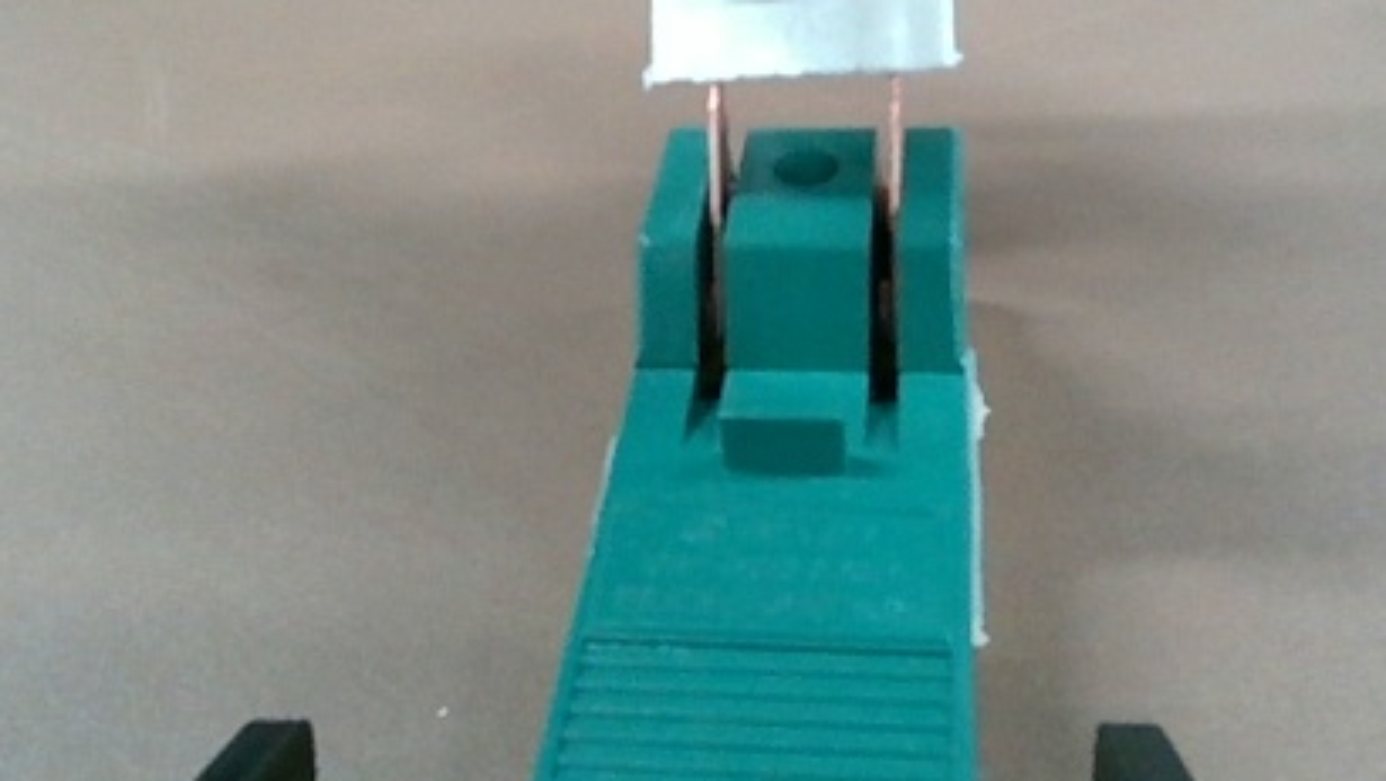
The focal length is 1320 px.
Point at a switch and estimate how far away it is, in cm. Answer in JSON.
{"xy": [769, 647], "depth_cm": 13.6}
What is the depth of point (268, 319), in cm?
23.5
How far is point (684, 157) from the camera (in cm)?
18.0
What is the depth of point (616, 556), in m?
0.146
